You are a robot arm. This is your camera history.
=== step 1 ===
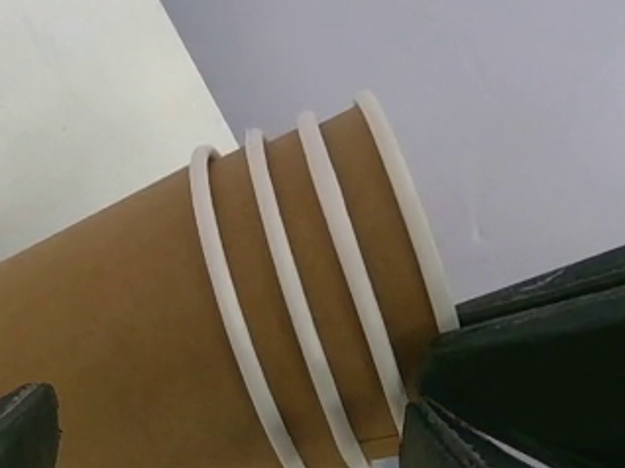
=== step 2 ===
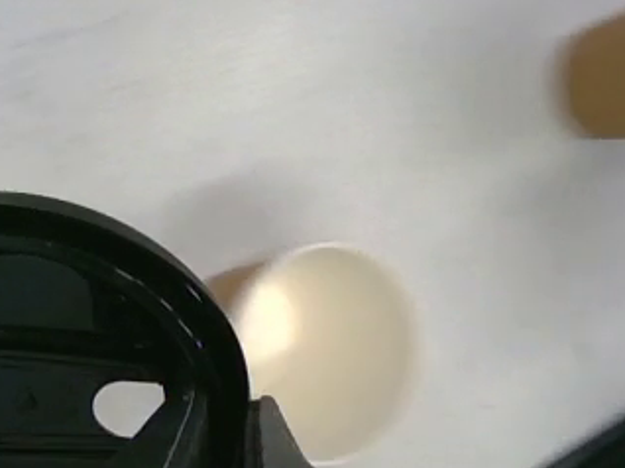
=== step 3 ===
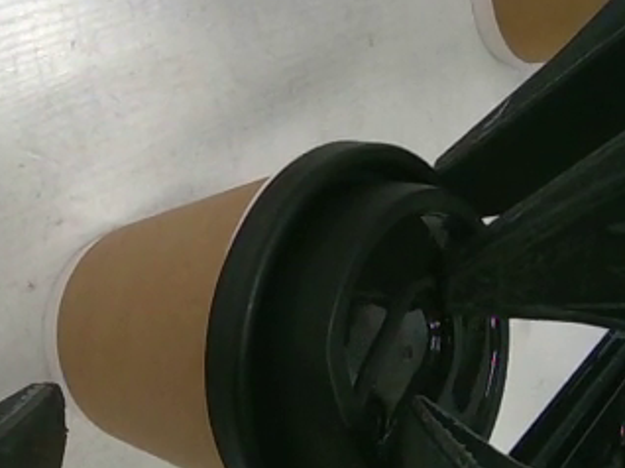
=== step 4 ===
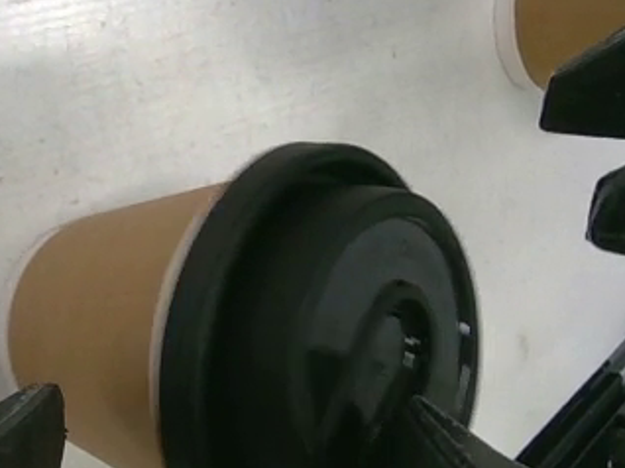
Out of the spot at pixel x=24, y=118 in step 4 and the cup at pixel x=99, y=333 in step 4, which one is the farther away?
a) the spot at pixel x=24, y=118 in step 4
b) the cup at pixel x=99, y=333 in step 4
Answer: a)
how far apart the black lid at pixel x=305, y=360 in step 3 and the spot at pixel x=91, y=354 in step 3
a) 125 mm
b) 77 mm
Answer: b)
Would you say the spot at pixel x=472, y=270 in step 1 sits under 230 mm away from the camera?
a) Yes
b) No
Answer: b)
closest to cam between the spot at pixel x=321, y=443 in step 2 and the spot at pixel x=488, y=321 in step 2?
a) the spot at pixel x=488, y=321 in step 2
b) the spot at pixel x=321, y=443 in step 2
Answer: b)
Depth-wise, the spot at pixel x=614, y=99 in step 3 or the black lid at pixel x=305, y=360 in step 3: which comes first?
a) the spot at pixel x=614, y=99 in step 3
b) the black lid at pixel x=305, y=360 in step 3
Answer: b)
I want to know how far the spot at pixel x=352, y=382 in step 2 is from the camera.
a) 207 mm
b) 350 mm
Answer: b)
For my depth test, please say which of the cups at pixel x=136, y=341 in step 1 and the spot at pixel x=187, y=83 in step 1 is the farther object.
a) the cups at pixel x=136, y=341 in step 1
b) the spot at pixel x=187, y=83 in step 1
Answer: b)
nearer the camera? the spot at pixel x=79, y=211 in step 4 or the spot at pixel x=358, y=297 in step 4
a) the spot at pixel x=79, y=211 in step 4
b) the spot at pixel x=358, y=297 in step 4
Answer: b)
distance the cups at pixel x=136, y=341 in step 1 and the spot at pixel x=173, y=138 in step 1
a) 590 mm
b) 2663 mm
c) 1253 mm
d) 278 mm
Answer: d)
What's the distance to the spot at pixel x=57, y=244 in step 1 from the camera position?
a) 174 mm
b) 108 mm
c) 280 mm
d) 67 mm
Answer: a)
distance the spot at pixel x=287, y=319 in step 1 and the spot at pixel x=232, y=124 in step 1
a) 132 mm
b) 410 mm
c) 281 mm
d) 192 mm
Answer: b)
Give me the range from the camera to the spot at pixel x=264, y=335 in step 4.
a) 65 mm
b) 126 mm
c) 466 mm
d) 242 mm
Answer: b)
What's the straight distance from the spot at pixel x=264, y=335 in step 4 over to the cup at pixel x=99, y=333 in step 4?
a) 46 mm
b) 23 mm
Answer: a)
